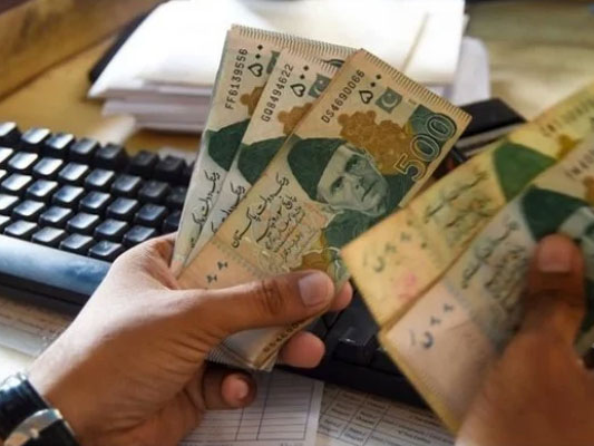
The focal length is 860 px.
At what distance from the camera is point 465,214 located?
0.48m

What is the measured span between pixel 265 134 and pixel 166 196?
6.6 inches

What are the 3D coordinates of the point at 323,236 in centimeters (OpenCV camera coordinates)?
(2, 1, 58)

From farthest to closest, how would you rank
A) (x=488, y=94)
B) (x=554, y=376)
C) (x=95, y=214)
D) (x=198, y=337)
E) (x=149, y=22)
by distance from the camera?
(x=149, y=22)
(x=488, y=94)
(x=95, y=214)
(x=198, y=337)
(x=554, y=376)

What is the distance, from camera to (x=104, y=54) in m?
1.03

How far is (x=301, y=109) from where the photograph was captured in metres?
0.58

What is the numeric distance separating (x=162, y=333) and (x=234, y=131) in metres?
0.16

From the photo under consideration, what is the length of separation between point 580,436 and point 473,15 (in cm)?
80

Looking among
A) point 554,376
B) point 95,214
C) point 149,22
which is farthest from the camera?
point 149,22

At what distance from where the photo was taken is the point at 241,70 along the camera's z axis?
593mm

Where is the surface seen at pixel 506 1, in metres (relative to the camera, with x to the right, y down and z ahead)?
(0.28, -0.30, 1.14)

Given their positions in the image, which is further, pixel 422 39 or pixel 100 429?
pixel 422 39

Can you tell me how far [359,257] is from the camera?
1.53ft

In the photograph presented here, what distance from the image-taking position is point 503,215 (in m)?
0.48

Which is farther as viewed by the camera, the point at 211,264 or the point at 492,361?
the point at 211,264

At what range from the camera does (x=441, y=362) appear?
49 centimetres

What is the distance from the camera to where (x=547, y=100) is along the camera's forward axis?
89 cm

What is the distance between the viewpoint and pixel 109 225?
27.4 inches

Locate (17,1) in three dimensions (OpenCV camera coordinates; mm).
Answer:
(-315, -249, 976)

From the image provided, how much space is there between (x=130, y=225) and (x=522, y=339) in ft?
1.20

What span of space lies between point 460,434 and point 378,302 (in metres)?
0.08

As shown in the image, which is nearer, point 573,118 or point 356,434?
point 573,118

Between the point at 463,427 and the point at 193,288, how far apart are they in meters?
0.22
